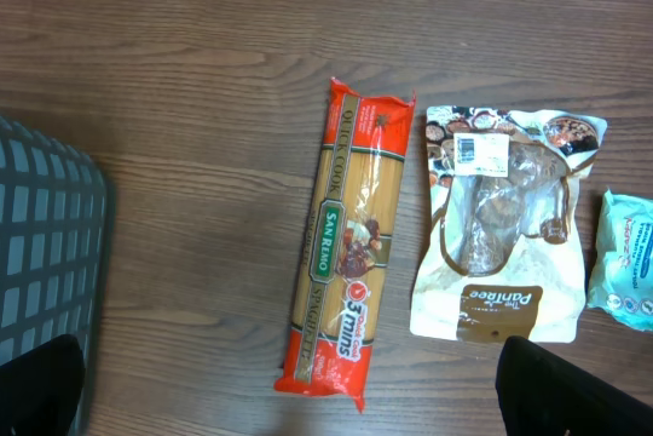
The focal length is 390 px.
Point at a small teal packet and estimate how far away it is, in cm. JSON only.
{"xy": [630, 273], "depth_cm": 35.5}
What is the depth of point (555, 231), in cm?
36.4
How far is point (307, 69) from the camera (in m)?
0.408
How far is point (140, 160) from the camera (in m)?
0.428
